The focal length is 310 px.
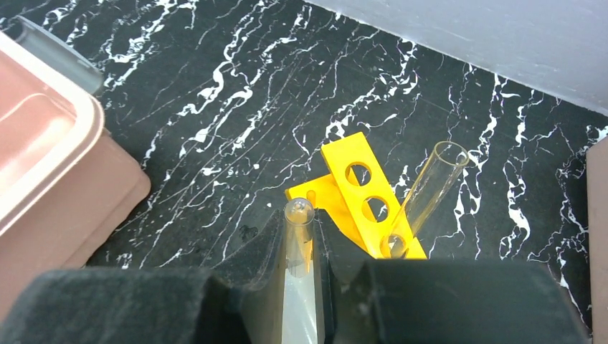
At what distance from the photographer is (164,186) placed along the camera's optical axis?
35.1cm

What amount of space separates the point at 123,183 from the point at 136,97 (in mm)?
157

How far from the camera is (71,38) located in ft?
1.430

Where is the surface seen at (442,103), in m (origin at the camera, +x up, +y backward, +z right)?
(0.088, -0.382, 0.171)

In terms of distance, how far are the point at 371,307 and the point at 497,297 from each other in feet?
0.044

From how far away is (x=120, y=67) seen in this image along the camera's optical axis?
41.5cm

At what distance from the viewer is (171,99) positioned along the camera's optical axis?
394mm

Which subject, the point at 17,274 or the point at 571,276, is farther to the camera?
the point at 571,276

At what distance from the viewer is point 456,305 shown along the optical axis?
31 mm

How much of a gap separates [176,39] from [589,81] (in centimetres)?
51.7

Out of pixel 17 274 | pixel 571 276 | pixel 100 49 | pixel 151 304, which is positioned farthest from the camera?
pixel 100 49

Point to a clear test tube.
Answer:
(299,230)

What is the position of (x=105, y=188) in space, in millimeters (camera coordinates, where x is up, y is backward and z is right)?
(-12, -274, -177)

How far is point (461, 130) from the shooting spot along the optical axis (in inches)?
14.50

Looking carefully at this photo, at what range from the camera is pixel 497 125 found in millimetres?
369

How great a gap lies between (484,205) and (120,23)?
21.10 inches

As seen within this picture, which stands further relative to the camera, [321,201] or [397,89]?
[397,89]

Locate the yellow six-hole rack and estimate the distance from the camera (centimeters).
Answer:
(356, 187), 25.1 centimeters

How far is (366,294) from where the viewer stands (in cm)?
3.9
